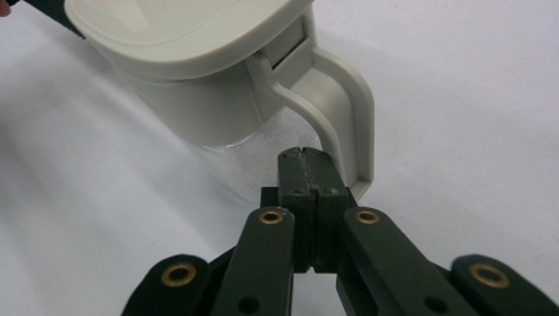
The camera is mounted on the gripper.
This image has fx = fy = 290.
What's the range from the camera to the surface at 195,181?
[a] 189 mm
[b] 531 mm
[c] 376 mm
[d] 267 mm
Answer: a
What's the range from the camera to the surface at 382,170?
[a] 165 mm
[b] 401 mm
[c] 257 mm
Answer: a
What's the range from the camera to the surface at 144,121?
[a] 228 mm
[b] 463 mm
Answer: a
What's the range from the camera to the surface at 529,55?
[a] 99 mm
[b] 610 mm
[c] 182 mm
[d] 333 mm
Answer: c
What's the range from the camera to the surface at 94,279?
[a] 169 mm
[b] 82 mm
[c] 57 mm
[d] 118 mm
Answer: a
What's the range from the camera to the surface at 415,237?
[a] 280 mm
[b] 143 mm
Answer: b
